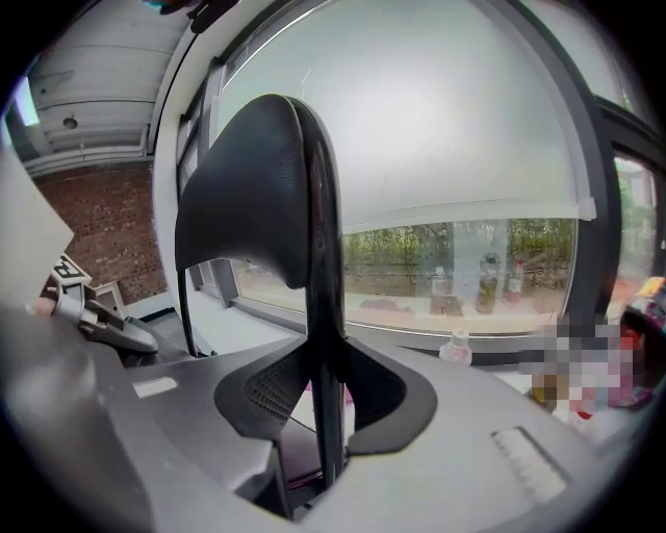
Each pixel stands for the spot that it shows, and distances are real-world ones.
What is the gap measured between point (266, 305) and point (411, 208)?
785mm

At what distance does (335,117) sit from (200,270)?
185.2cm

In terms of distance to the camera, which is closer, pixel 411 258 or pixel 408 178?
pixel 408 178

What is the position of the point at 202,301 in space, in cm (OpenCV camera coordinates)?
(-107.1, 35.1, 108.8)

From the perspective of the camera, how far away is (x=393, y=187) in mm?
376

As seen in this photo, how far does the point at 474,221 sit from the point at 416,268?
0.202m

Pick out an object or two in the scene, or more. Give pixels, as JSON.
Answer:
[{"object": "backrest", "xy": [251, 197]}, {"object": "thin frame tube", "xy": [325, 344]}]

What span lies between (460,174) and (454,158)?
4.1 centimetres

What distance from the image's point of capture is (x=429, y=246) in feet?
1.286

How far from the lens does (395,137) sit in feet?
1.100

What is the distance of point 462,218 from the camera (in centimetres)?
30.6

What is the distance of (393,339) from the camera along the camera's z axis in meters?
0.413

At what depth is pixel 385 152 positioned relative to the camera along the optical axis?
360 millimetres

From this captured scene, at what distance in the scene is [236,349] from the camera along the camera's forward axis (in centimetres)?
51.8

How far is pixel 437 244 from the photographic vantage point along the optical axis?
379mm

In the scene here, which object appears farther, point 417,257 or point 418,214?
point 417,257

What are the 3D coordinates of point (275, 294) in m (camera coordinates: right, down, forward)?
(-0.296, 0.186, 0.815)

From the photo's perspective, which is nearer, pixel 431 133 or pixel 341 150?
pixel 431 133
